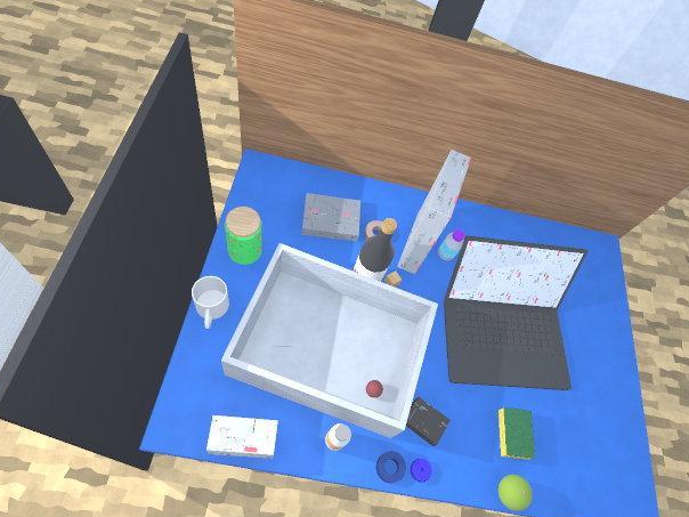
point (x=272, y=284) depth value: 117.3 centimetres
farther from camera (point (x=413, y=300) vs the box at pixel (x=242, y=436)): point (x=413, y=300)
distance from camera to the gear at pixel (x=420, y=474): 104.1 centimetres
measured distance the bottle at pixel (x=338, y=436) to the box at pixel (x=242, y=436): 19.1 centimetres
